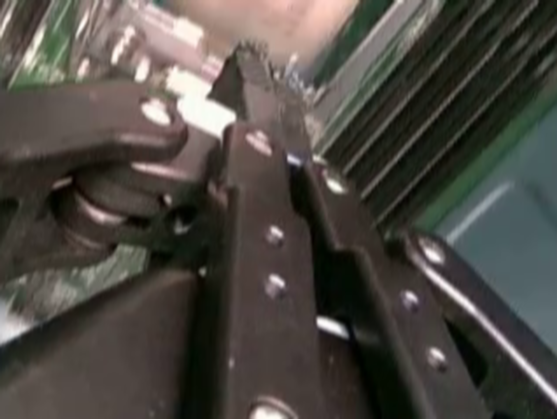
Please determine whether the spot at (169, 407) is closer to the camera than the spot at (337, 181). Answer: yes
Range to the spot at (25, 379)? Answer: around 6 cm
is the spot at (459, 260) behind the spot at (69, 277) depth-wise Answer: no
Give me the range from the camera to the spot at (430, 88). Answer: around 19 cm
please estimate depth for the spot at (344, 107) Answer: around 20 cm
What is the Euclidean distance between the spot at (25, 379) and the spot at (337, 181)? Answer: around 8 cm
